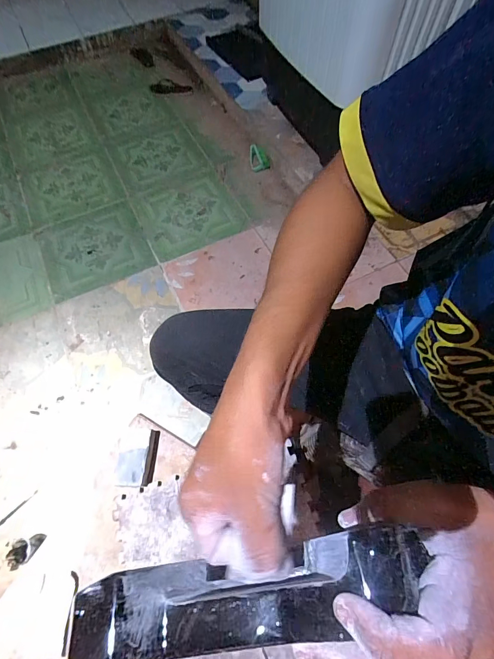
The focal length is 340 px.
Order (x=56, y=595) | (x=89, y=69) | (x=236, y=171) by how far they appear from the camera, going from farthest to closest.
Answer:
(x=89, y=69), (x=236, y=171), (x=56, y=595)

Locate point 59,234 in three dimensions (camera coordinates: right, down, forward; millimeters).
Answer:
(-720, -365, 1326)

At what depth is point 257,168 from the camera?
1470 millimetres

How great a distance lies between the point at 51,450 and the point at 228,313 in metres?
0.78

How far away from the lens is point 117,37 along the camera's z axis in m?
1.73

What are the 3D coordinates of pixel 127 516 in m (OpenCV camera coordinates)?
(-0.189, 0.294, 0.545)

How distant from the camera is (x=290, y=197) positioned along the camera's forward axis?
140.2 centimetres

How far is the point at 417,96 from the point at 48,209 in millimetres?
1509

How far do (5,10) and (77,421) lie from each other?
2418 mm

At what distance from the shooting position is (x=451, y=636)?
0.464 feet

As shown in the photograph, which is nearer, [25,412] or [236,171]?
[25,412]

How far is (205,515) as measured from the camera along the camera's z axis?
0.735 ft

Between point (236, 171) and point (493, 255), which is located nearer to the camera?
point (493, 255)

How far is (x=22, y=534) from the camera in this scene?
88.8cm

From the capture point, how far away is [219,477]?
0.713 ft

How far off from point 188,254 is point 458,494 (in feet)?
3.96

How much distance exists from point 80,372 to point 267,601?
3.449 ft

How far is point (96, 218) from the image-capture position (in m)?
1.35

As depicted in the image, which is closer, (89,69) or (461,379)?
(461,379)

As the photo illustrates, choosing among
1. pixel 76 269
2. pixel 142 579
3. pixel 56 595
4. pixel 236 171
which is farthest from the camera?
pixel 236 171

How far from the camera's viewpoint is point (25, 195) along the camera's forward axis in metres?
1.42

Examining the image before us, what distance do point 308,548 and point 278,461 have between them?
0.06m

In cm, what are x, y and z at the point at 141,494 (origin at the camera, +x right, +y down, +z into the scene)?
(-17.0, 26.7, 55.8)
